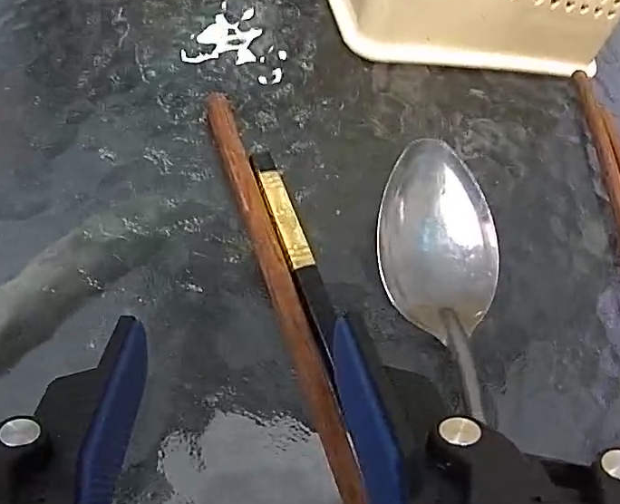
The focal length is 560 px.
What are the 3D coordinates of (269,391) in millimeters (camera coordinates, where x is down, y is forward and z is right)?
(35, 136, -9)

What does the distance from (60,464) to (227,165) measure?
4.37 inches

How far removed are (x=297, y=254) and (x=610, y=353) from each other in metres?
0.108

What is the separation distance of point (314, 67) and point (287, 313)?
0.335 feet

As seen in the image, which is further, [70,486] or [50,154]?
[50,154]

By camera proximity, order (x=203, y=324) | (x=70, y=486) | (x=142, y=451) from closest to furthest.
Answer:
(x=70, y=486) < (x=142, y=451) < (x=203, y=324)

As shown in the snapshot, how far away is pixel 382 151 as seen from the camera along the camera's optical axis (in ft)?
0.608

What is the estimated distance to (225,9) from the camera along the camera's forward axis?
0.212 metres

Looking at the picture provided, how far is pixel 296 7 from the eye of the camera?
0.222m

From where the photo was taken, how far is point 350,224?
16.7 centimetres

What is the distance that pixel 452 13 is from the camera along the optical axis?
0.196 metres

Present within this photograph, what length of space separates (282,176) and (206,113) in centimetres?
3.5

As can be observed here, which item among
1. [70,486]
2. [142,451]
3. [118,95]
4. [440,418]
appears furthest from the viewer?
[118,95]

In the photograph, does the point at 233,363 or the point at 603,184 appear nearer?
the point at 233,363

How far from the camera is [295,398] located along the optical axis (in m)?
0.136

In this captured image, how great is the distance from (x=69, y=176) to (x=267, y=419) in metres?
0.092

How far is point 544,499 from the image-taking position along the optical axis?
7.3 centimetres

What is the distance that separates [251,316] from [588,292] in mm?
113

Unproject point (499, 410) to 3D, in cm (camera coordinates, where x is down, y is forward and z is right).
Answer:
(4.5, 14.5, 5.3)

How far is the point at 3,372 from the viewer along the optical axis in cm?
12.2

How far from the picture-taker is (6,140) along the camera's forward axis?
0.157 metres

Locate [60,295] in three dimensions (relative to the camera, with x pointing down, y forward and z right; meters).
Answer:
(0.013, 0.136, -0.065)
